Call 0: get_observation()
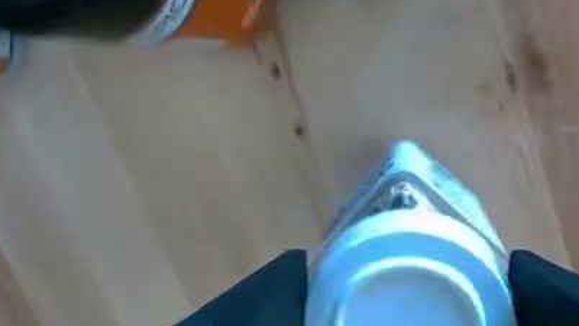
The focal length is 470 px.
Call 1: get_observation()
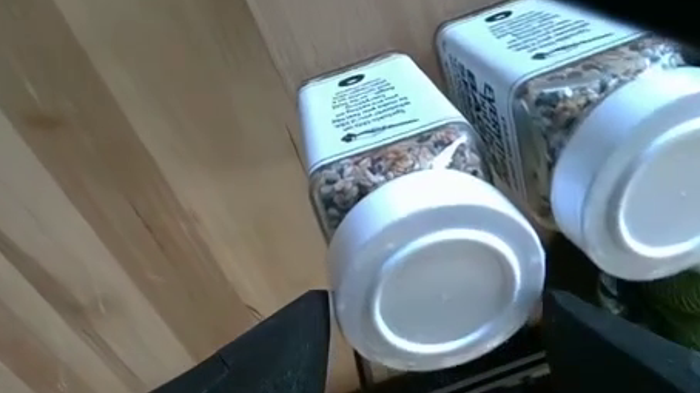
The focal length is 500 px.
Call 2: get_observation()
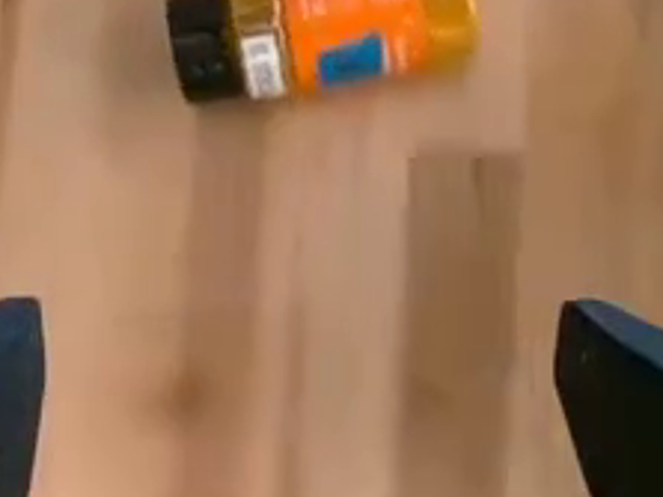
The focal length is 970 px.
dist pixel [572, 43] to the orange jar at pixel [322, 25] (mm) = 108
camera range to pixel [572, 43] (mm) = 389
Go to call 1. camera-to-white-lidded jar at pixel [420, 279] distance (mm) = 102
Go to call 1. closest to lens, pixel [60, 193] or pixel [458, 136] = pixel [458, 136]
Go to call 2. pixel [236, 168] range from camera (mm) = 387
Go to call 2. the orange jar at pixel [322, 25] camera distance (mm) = 342
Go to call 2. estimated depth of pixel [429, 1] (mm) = 346
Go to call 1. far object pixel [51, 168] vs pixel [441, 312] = pixel [51, 168]
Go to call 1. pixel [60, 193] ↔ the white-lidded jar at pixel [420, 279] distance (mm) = 206
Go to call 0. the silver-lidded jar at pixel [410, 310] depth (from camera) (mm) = 86
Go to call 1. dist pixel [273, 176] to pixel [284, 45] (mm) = 91
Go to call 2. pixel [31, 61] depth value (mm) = 388
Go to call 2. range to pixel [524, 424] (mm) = 386
